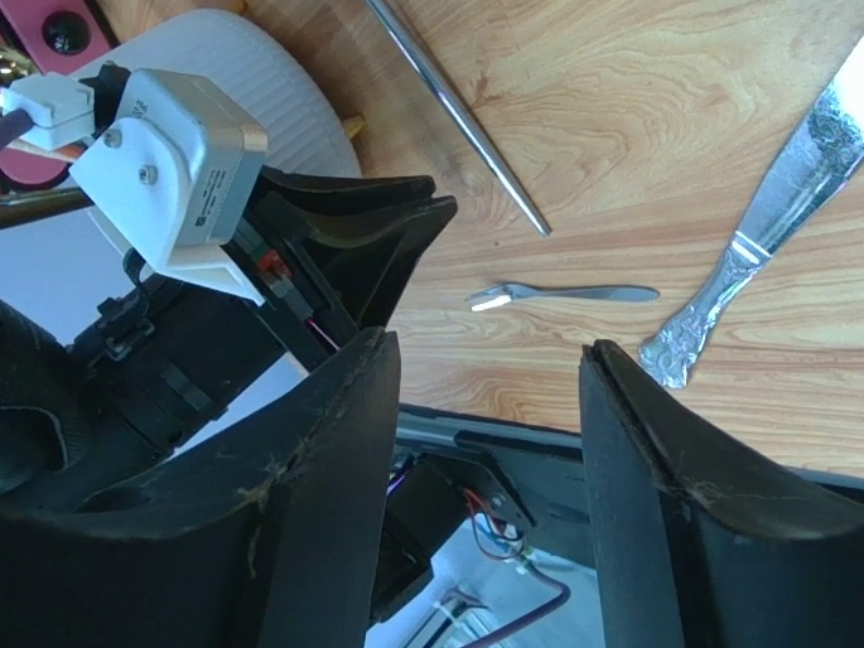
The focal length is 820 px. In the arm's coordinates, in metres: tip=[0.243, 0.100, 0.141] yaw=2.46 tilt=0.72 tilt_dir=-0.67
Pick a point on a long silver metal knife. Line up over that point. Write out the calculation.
Long silver metal knife: pixel (860, 101)
Spot straight below the gripper: (820, 16)
Offset right in the image ≈ 0.019 m
Offset up in the image ≈ -0.015 m
Image right, in the arm's axes = (cos(yaw), sin(yaw)) = (cos(2.46), sin(2.46)) = (-0.777, 0.630)
Image up, in the arm's axes = (-sin(yaw), cos(yaw)) = (-0.630, -0.777)
Move = offset right × image right + offset up × image up = 0.019 × (-0.777, 0.630) + (-0.015) × (-0.630, -0.777) = (-0.005, 0.024) m
Target = tip + move = (0.243, 0.100) + (-0.005, 0.024) = (0.238, 0.124) m
Length of the move = √((-0.005)² + 0.024²) = 0.025 m
Lined up before moving (within 0.02 m)? 0.025 ≥ 0.02, so no
